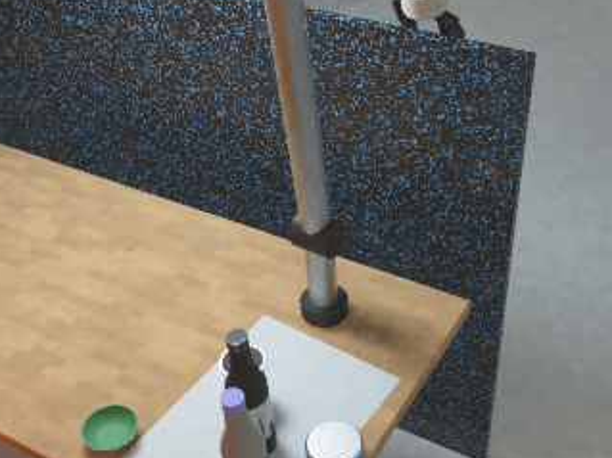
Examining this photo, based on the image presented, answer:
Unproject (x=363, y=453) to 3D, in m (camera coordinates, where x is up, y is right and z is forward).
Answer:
(-0.322, 0.082, 1.194)

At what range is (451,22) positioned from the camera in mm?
1360

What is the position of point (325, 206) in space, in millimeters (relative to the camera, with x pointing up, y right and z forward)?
(33, 29, 1281)

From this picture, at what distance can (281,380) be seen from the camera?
1338 millimetres

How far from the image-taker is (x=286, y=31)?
1079 mm

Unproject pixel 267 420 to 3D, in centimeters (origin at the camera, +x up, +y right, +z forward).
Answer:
(-27.2, -5.5, 118.5)

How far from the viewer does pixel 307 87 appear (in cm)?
114.1

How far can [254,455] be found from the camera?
106.1cm

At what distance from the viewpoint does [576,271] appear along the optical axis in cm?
242.8

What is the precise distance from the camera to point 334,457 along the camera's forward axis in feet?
3.85

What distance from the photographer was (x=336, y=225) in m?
1.31

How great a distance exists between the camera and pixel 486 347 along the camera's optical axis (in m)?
1.71
